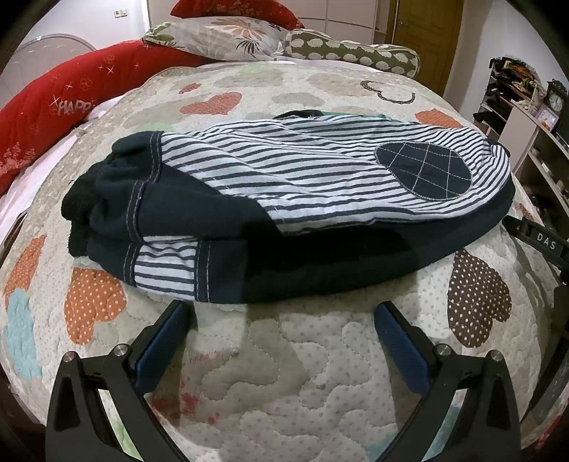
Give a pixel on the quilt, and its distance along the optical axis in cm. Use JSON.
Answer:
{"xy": [320, 391], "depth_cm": 7.9}

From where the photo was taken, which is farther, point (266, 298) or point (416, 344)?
point (266, 298)

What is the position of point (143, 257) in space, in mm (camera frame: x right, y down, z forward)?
(-76, 10, 102)

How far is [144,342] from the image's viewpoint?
0.067 metres

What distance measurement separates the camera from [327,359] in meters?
0.088

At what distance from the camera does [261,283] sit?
101 mm

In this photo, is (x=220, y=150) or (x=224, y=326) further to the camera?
(x=220, y=150)

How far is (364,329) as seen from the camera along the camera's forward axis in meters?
0.096

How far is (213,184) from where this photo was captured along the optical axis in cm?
11.7

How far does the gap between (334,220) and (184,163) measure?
0.095 metres

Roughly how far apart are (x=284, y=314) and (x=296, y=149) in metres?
0.118

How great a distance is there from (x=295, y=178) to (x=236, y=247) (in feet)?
0.205

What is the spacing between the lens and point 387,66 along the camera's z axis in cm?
43.3

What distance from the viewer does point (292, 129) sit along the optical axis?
17.0 cm

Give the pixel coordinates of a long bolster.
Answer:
(351, 54)

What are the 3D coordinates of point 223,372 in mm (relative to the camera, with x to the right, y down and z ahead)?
(-27, 61, 84)

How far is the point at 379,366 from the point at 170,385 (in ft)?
0.332

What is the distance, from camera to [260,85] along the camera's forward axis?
29.2 centimetres

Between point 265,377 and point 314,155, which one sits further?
point 314,155
